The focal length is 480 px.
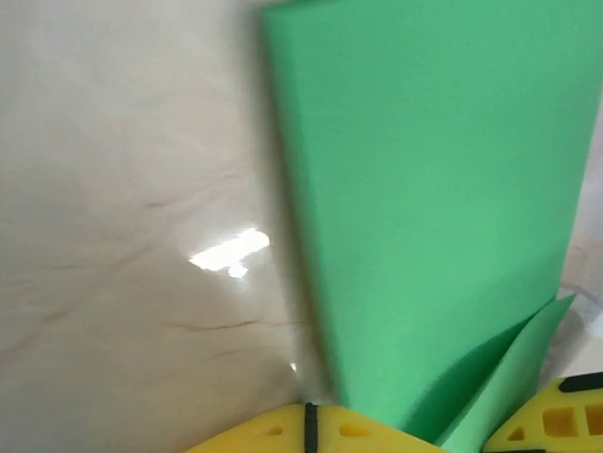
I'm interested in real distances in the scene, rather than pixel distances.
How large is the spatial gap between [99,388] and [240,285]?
0.024 metres

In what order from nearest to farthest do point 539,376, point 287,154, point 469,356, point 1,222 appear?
point 1,222 → point 287,154 → point 469,356 → point 539,376

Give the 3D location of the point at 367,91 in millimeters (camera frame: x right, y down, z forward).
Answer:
(10, -20, 71)

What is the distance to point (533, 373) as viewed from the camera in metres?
0.165

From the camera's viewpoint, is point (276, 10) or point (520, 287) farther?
point (520, 287)

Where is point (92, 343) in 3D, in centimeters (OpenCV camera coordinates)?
(-2.7, 1.5, 6.0)

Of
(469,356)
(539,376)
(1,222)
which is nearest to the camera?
(1,222)

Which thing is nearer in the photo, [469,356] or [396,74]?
[396,74]

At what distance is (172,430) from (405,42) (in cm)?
6.9

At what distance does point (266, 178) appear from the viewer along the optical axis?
7.0 centimetres

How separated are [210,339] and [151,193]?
0.082 ft

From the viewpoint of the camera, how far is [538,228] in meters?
0.126

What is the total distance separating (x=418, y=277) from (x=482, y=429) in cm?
8.5

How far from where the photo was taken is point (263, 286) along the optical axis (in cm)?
7.5

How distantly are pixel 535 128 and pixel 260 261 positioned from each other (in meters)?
0.073

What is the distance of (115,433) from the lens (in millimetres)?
66

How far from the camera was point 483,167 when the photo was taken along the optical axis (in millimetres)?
98

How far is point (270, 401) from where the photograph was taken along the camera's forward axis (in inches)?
3.33

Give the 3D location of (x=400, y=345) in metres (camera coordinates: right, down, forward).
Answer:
(0.021, 0.026, 0.101)

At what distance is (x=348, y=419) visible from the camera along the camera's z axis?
0.264ft

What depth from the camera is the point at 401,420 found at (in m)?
0.113

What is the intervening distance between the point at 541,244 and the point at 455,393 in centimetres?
4.8
